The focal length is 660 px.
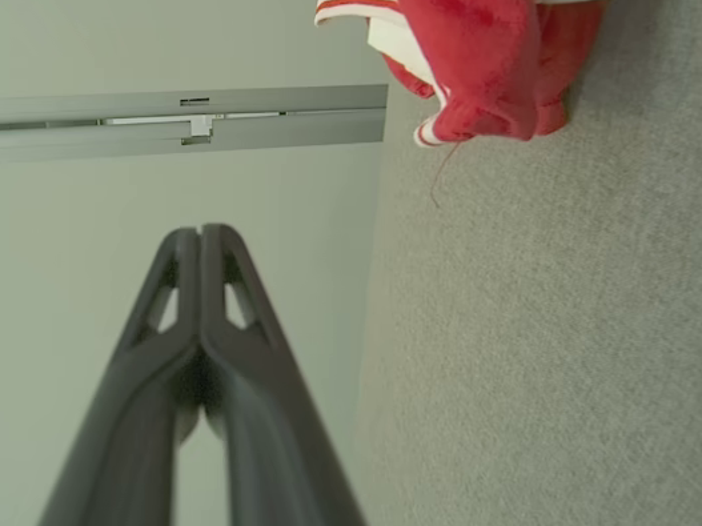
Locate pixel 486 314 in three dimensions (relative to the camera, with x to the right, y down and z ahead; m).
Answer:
(0.051, 0.019, 0.277)

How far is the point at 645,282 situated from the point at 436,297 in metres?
0.13

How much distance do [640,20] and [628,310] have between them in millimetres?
78

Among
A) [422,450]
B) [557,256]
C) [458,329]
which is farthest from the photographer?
[422,450]

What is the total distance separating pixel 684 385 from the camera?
190 millimetres

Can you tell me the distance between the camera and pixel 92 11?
0.62 meters

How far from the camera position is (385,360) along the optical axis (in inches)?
16.12

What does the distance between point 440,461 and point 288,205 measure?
0.50 meters

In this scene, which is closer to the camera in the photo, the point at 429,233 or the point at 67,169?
the point at 429,233

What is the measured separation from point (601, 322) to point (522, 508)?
9.1 cm

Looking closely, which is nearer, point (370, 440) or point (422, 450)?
point (422, 450)

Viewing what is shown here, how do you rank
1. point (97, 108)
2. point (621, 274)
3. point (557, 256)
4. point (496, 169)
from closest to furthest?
point (621, 274) → point (557, 256) → point (496, 169) → point (97, 108)

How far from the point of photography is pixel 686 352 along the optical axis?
0.616ft

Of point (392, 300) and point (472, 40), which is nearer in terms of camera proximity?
point (472, 40)

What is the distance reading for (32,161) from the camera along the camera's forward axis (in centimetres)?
67.8

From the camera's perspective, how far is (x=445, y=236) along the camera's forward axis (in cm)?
30.5

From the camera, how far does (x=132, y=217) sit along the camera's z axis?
750 mm

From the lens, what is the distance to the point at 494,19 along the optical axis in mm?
168

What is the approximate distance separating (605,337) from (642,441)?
0.094ft

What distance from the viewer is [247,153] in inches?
29.79

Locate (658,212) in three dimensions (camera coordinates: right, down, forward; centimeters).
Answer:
(7.6, -1.4, 18.9)

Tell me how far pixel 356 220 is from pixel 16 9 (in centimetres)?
46.7

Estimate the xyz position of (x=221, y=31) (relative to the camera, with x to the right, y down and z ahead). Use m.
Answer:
(-0.135, -0.254, 0.686)
